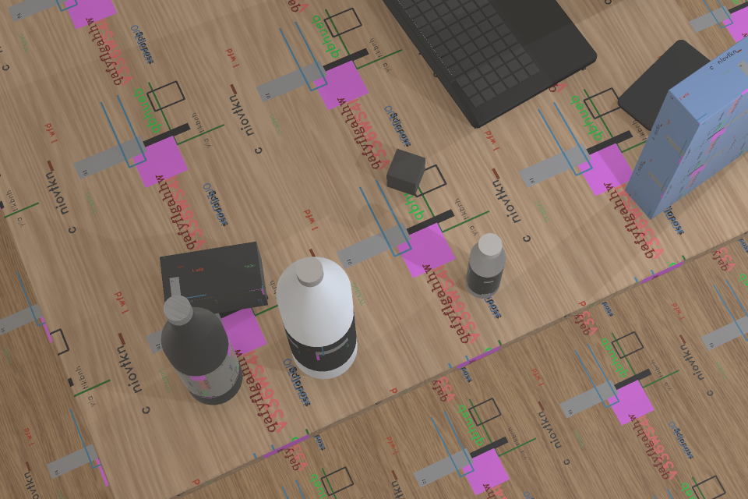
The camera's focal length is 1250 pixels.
> Next, the distance between the cube at (405, 171) and the box at (216, 277).
~0.30 m
> What depth would a depth sensor at the camera report for the box at (216, 277)?
~1.63 m
> Measure the bottle at (485, 267) to the phone at (659, 81), straight line.
~0.43 m
> What's the distance from my viewpoint to the cube at (405, 171)?
~1.71 m
> is the phone at (659, 81) closer than 2.4 m to the camera
yes
